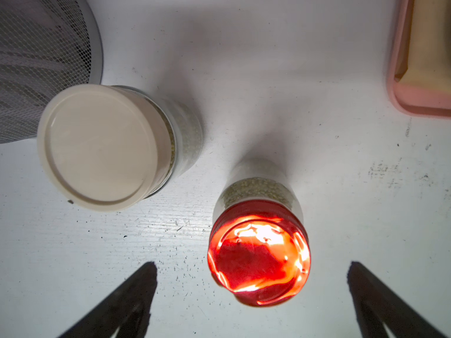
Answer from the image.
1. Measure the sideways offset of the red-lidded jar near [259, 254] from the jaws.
right 5 millimeters
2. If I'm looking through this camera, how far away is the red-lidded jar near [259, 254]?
114 millimeters
